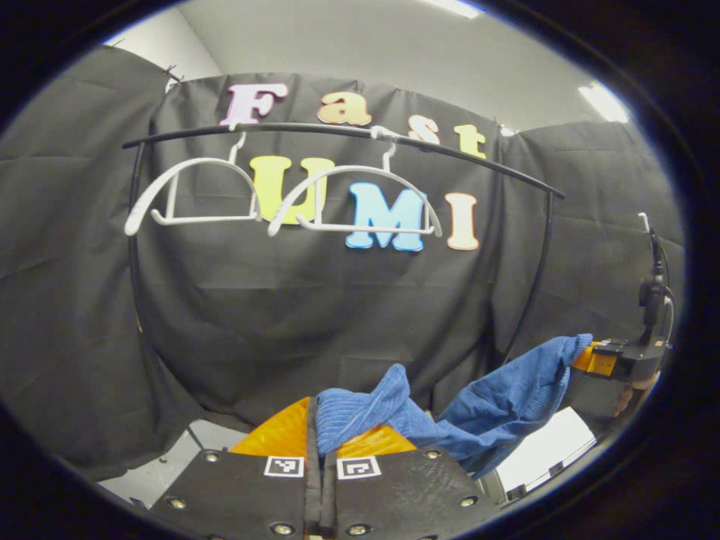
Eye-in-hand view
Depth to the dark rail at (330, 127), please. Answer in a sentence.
From the lens, the dark rail at (330, 127) is about 34.1 cm away.
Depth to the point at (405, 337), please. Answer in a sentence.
From the lens, the point at (405, 337) is about 105.5 cm away.
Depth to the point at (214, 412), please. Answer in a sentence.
From the lens, the point at (214, 412) is about 95.1 cm away.
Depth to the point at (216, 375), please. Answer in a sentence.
From the lens, the point at (216, 375) is about 89.4 cm away.
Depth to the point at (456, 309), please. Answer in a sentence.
From the lens, the point at (456, 309) is about 111.8 cm away.
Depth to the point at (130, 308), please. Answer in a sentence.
From the lens, the point at (130, 308) is about 63.1 cm away.
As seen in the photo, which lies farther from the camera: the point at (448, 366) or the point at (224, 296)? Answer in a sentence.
Comparing the point at (224, 296) and the point at (448, 366), the more distant object is the point at (448, 366).
